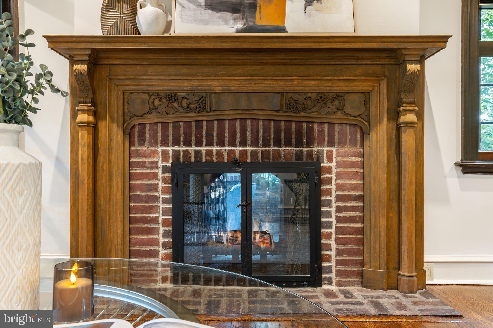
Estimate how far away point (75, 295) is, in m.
0.808
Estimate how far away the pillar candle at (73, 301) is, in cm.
85.0
